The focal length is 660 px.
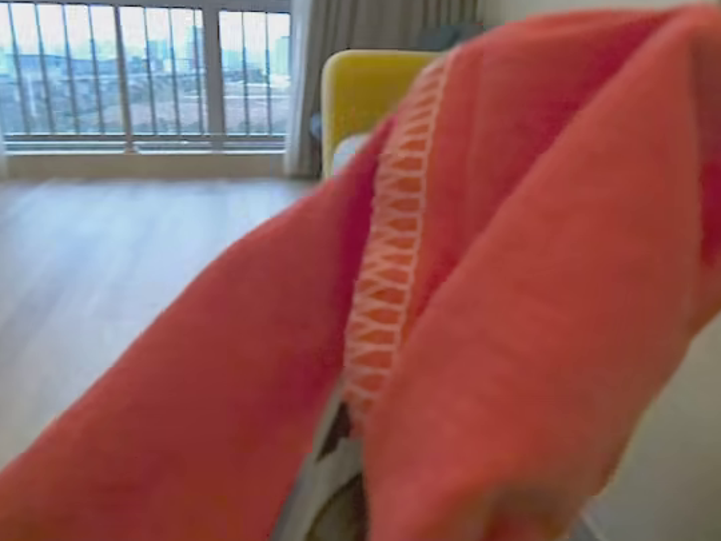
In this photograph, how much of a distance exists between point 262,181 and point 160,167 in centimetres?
59.7

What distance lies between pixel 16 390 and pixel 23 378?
5.0 centimetres

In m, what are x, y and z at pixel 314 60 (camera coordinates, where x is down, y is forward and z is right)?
(-1.139, 3.603, -0.248)

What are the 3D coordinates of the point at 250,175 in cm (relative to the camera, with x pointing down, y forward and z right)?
(-51.3, 364.4, -59.6)

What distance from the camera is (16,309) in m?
1.808

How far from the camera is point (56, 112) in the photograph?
3.609 m

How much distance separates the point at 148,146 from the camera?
370.7 centimetres

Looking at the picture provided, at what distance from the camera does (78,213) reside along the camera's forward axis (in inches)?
110.43

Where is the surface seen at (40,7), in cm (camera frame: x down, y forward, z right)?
(-135.2, 343.7, -164.0)

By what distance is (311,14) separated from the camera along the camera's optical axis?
355.3cm

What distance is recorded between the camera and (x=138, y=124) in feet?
12.145

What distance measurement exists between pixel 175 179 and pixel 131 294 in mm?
1740

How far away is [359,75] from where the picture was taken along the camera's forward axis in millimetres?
2681

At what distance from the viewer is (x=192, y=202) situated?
3026mm

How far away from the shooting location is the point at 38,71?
11.579 feet
